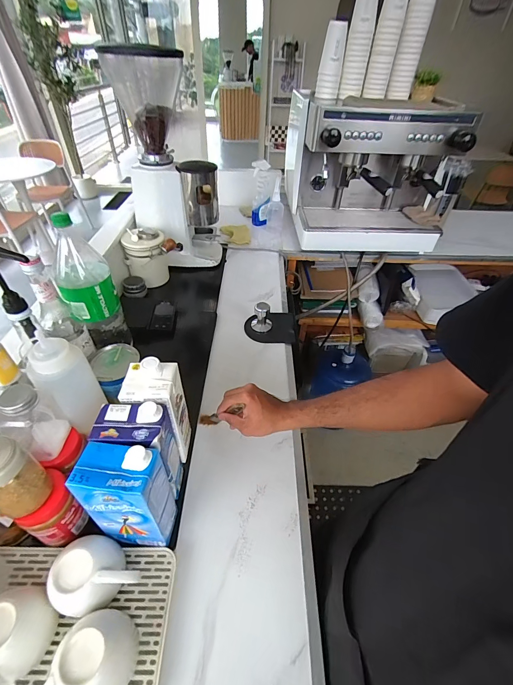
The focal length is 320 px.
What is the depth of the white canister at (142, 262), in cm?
100.3
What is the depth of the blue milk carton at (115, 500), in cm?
45.3
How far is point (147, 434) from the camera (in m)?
0.46
